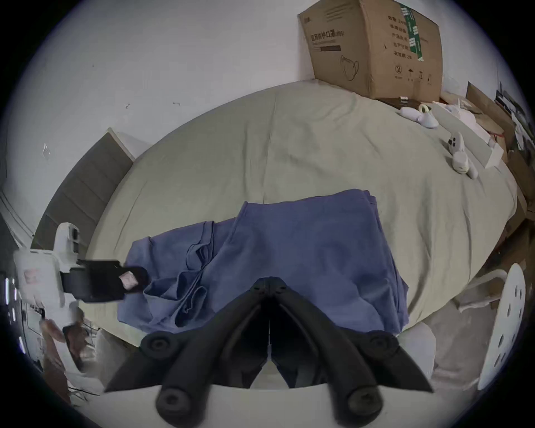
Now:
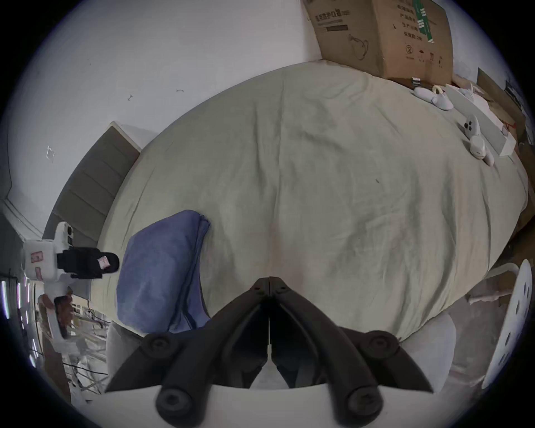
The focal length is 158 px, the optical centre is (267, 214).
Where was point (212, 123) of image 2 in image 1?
[204, 140]
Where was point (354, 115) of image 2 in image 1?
[338, 138]
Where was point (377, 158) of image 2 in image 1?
[356, 180]
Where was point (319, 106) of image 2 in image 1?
[305, 128]
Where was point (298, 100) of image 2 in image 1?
[287, 121]
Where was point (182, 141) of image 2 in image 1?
[174, 156]
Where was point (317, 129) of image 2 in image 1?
[301, 152]
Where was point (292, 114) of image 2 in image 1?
[279, 136]
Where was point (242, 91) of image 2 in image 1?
[235, 109]
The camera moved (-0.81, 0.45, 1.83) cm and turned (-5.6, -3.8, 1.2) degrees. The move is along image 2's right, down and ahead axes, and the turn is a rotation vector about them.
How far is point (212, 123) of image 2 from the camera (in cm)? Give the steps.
Match in image 1: (204, 140)
Lens distortion: too large to triangulate
Depth ≈ 45.8 cm
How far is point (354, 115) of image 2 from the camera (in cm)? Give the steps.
Match in image 1: (338, 138)
Lens distortion: too large to triangulate
Depth ≈ 24.2 cm
